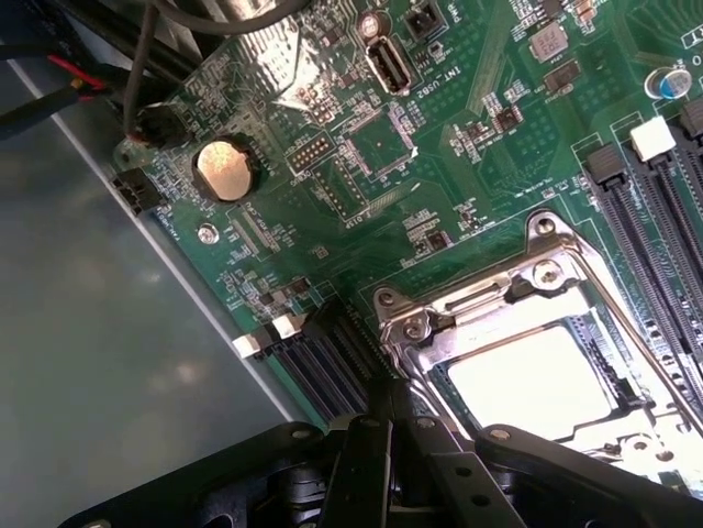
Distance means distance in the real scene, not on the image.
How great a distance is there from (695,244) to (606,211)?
2.5 centimetres

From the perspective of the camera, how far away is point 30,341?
0.116m

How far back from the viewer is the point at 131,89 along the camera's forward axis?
0.112m

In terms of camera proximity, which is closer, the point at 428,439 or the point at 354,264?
the point at 428,439

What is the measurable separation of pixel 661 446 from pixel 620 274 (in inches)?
2.56

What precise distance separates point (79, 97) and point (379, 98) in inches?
3.48

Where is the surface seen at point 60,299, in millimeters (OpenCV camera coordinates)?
(-85, 9, 126)

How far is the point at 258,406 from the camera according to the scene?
17.1 cm

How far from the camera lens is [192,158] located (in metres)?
0.142

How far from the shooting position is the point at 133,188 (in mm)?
151

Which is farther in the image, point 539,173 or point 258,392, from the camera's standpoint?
point 258,392

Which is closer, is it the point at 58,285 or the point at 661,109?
the point at 661,109

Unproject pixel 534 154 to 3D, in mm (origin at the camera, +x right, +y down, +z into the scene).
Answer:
(51, -32, 119)

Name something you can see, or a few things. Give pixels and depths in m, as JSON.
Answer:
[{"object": "cpu cover", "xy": [516, 297], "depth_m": 0.132}, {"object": "round coin battery", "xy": [225, 171], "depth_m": 0.142}]

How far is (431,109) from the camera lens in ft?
0.399

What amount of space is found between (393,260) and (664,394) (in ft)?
0.314

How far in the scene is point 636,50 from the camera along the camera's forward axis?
103 mm

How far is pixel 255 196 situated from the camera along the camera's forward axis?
5.85 inches
